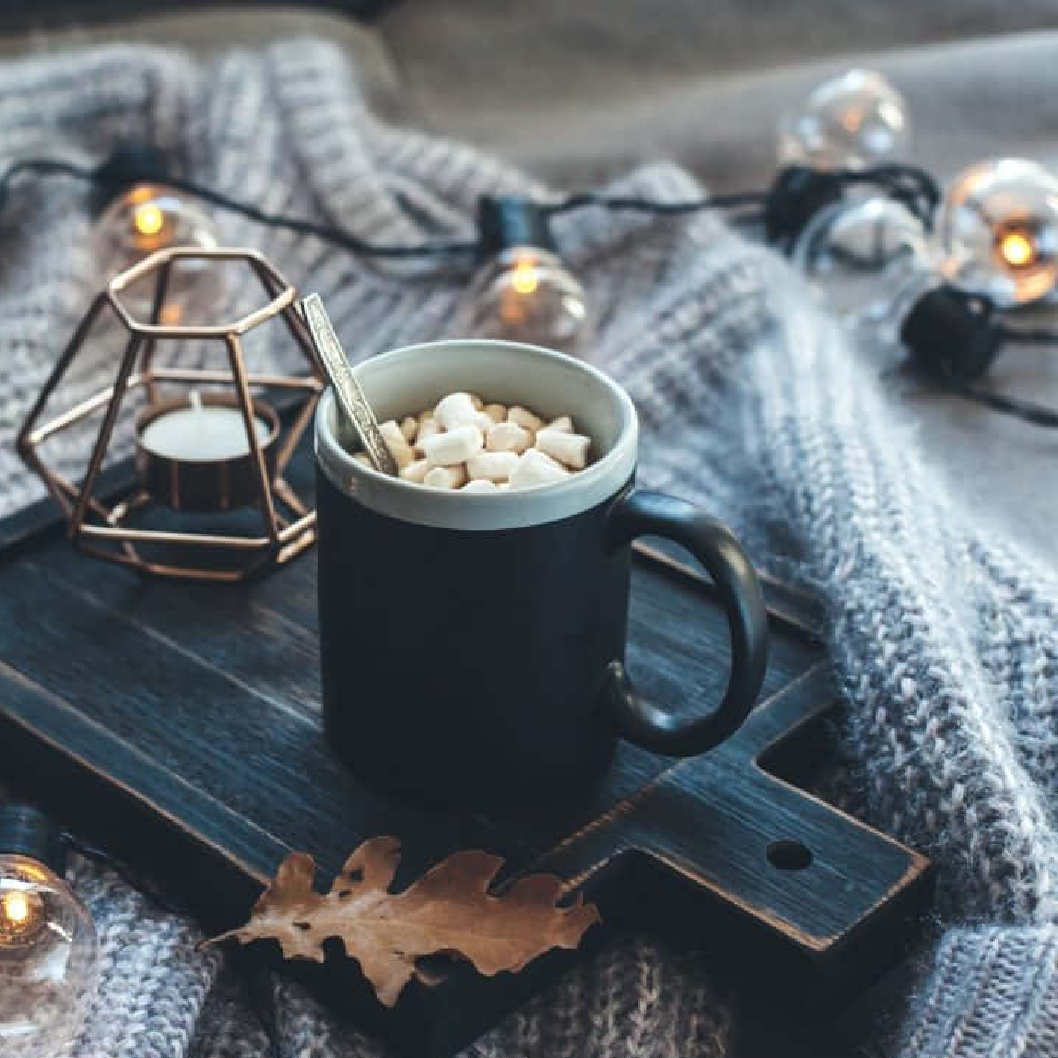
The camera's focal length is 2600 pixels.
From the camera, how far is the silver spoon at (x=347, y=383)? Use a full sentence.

In camera coordinates, the silver spoon at (x=347, y=383) has a depth of 69 centimetres.

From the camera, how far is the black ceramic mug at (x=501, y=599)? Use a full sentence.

In camera coordinates, the black ceramic mug at (x=501, y=599) has a depth of 66 centimetres.

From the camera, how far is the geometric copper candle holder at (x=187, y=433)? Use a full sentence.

In camera coordinates, the geometric copper candle holder at (x=187, y=433) has a depth of 81 centimetres.

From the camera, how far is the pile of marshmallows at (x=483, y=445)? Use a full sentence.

In camera coordinates, the pile of marshmallows at (x=483, y=445) has a depth of 69 centimetres.

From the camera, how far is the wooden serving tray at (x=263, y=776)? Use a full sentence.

In camera coordinates, the wooden serving tray at (x=263, y=776) has a depth of 72 centimetres.

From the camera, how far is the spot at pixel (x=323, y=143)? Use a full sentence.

In camera coordinates, the spot at pixel (x=323, y=143) has a depth of 103 centimetres.

